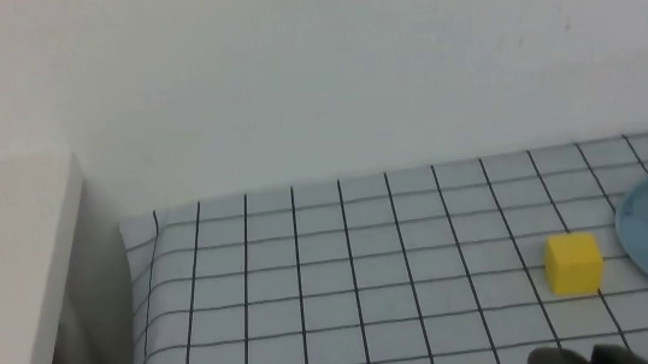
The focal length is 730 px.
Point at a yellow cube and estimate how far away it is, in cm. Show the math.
Location: (575, 263)
Endpoints: (571, 232), (576, 295)
Apparent span = sqrt((576 - 571)^2 + (295 - 232)^2) = 63 px
Physical span: about 5.2 cm
Depth = focal length * physical span / apparent span = 730 * 5.2 / 63 = 60.3 cm
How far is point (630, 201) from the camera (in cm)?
68.7
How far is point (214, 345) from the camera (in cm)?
62.9
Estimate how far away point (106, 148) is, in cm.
73.2
